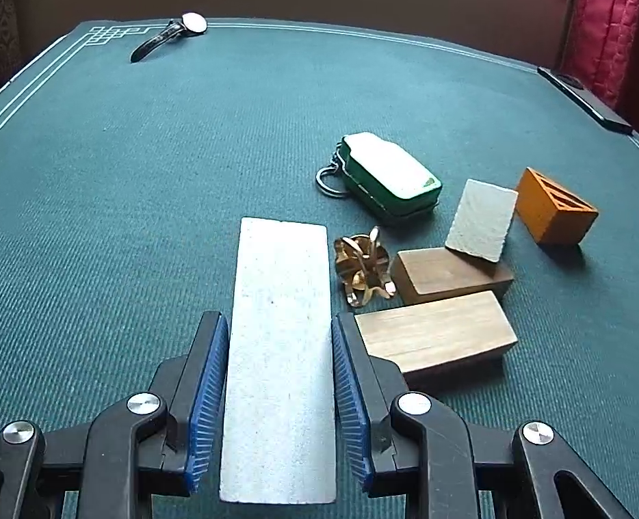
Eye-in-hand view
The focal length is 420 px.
1. Compute the norm of the vector from pixel column 232, row 198 to pixel column 73, row 442. Measure in cm. Answer in a sentence.
The estimated distance from pixel column 73, row 442 to pixel column 232, row 198 is 17.8 centimeters.
2. Is distance camera to pixel column 121, row 394 smaller than 21 centimeters? Answer yes or no.
Yes
3. What is the distance between the camera and pixel column 232, row 198? Measure in cm. Answer in a sentence.
In this image, the depth of pixel column 232, row 198 is roughly 23.1 centimeters.
4. Can you tell how far pixel column 149, row 167 is from the camera? Measure in cm. Answer in a sentence.
The photo places pixel column 149, row 167 at a depth of 24.2 centimeters.
5. What is the depth value of pixel column 195, row 24? Measure in cm. Answer in a sentence.
The camera's distance to pixel column 195, row 24 comes out to 41.1 centimeters.
6. What's the as-the-crow-flies distance from pixel column 149, row 167 to pixel column 121, row 394? Measure in cm. Answer in a sentence.
In the real scene, pixel column 149, row 167 and pixel column 121, row 394 are separated by 15.0 centimeters, point to point.
7. Which of the two, pixel column 460, row 276 or pixel column 239, row 424, is further from the camera? Answer in a sentence.
Measured from the camera, the farther of pixel column 460, row 276 and pixel column 239, row 424 is pixel column 460, row 276.
